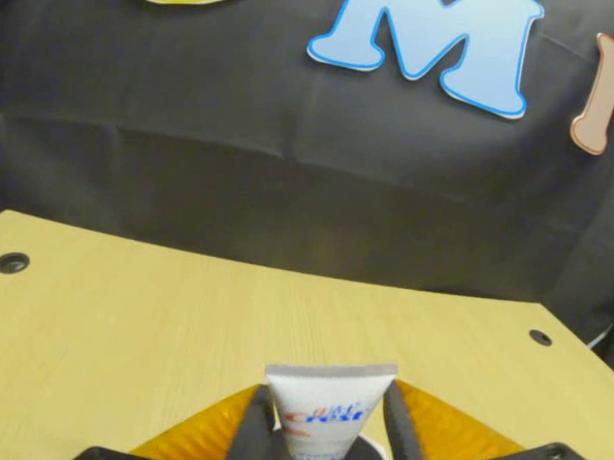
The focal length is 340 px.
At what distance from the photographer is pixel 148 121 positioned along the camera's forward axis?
537 millimetres

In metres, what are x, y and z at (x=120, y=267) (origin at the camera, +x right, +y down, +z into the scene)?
(-0.357, 0.078, 0.553)

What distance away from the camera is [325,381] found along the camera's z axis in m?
0.101

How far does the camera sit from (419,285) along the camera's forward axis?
678 millimetres

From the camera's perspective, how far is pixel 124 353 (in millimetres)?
372

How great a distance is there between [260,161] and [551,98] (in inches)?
22.46

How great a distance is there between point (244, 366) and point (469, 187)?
512 mm

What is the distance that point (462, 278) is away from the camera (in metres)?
0.666

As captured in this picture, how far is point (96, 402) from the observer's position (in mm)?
279

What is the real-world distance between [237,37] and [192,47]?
3.31 inches

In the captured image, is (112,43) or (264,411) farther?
(112,43)

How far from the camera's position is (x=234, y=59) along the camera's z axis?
18.79 inches

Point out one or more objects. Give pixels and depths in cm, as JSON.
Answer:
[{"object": "white toothpaste tube", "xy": [327, 423], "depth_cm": 10.9}, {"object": "wooden desktop", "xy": [85, 356], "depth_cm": 33.9}]

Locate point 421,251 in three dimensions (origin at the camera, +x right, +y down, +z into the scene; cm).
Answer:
(22.6, 4.7, 62.3)

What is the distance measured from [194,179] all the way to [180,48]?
0.924 feet

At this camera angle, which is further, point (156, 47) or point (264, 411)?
point (156, 47)

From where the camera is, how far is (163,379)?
1.166 feet

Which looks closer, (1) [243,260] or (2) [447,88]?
(2) [447,88]
